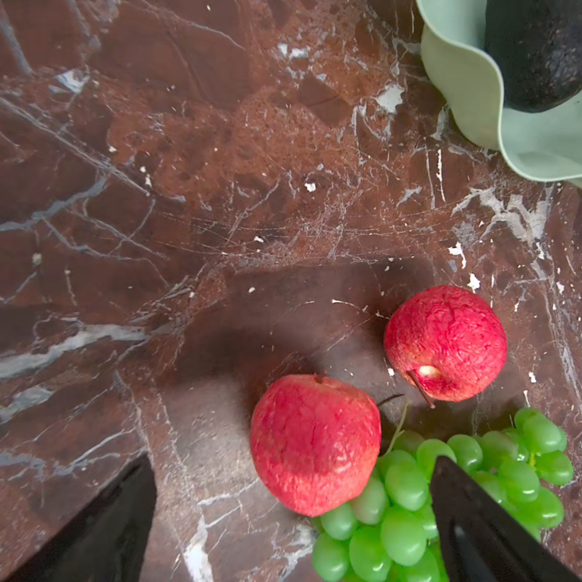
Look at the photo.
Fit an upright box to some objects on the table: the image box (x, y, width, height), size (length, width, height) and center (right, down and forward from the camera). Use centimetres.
1. red apple: [250, 374, 131, 143]; [5.0, 4.6, 5.8]; [0.4, 5.8, 15.2] cm
2. red apple: [384, 286, 123, 116]; [5.1, 4.2, 5.7]; [7.1, 2.4, 17.4] cm

